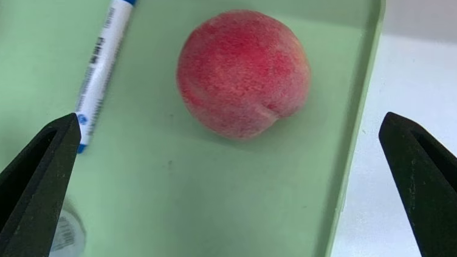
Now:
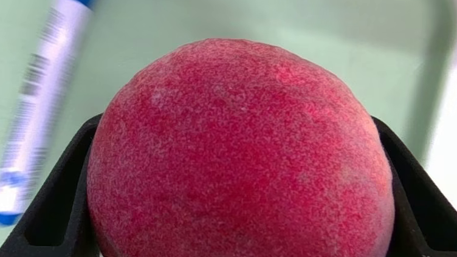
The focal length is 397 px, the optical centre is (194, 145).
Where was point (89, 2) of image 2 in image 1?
[134, 1]
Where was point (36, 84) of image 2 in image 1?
[98, 56]
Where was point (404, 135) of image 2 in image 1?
[352, 84]
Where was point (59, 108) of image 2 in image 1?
[111, 74]
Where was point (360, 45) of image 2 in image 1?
[319, 23]
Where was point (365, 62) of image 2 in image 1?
[323, 34]
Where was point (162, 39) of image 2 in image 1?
[182, 25]
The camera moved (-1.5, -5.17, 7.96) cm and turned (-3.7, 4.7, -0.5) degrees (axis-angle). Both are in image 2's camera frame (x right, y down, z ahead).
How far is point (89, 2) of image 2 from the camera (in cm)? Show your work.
Match in image 1: (134, 1)
Lens distortion: small
Corrected for the turn = (134, 1) rotated by (3.7, -4.7, 0.5) degrees = (100, -32)
Shift in y = -32 - 2 = -34 px
Pixels from centre = -32 - 145 = -177 px
Depth = (focal length * move down - pixels from centre * move ahead) / shift = (397 * (-5.17) - (-177) * 7.96) / (-34) = (-2052.49 - (-1408.92)) / (-34) = -643.57 / (-34) = 18.9 cm
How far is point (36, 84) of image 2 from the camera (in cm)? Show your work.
Match in image 1: (98, 56)
Lens distortion: small
Corrected for the turn = (98, 56) rotated by (3.7, -4.7, 0.5) degrees = (62, 25)
Shift in y = 25 - 84 = -59 px
Pixels from centre = 25 - 145 = -120 px
Depth = (focal length * move down - pixels from centre * move ahead) / shift = (397 * (-5.17) - (-120) * 7.96) / (-59) = (-2052.49 - (-955.2)) / (-59) = -1097.29 / (-59) = 18.6 cm
